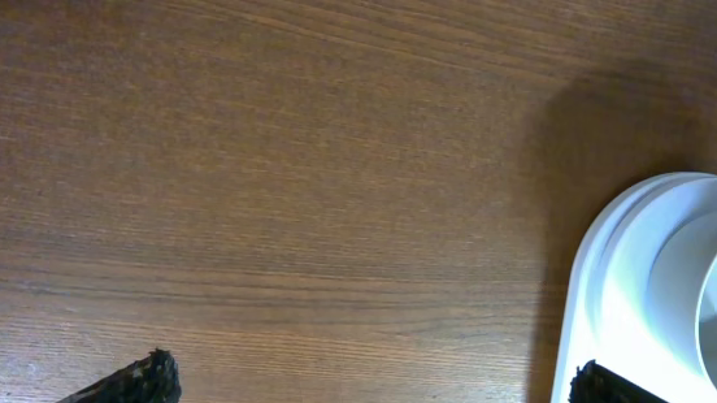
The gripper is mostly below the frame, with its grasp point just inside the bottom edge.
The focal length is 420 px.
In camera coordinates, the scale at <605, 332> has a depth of 256mm.
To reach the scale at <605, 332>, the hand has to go right.
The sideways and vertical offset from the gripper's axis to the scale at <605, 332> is 137mm right and 94mm down.
